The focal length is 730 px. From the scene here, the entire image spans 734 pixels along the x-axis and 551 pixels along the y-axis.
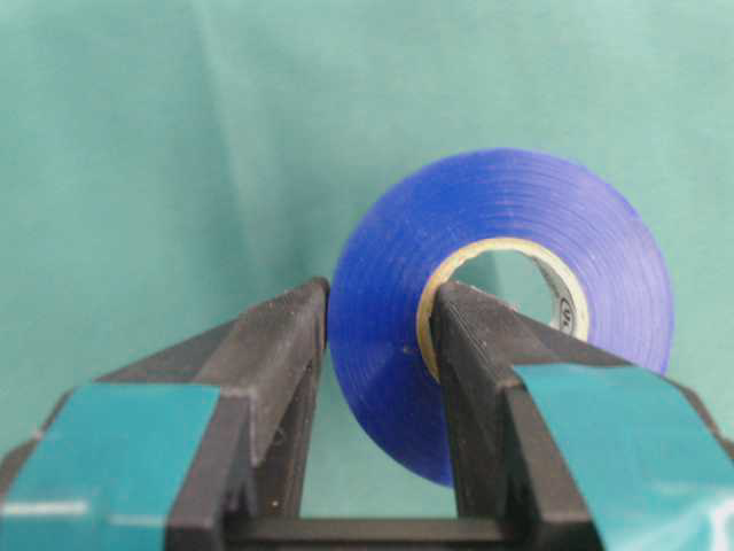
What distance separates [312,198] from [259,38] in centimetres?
4.6

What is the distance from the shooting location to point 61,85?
0.20 metres

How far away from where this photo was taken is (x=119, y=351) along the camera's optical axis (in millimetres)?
201

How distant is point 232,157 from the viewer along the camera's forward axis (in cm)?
20.2

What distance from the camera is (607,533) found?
0.07 m

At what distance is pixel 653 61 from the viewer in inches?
8.10

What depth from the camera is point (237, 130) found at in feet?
0.66

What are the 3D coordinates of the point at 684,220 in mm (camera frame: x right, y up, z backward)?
(93, 14, -207)

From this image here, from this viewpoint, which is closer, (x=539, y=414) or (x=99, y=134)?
(x=539, y=414)

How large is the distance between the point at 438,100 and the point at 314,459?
106mm

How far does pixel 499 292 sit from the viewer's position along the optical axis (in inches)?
8.07

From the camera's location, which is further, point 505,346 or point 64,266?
point 64,266

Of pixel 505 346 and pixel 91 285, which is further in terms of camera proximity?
pixel 91 285

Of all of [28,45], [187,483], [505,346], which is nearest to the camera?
[187,483]

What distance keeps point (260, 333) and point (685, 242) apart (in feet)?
0.46

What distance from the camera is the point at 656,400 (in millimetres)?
87

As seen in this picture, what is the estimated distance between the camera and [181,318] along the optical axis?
202 millimetres

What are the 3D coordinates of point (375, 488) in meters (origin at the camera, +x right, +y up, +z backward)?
(0.006, -0.061, -0.205)

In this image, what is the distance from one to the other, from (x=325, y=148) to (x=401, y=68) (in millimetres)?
31

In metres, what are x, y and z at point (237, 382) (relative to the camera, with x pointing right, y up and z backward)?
(-0.016, -0.015, -0.098)

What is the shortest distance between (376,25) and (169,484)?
15.9cm

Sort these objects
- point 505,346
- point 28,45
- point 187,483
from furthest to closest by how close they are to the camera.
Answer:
point 28,45 → point 505,346 → point 187,483

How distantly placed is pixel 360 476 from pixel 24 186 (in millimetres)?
123
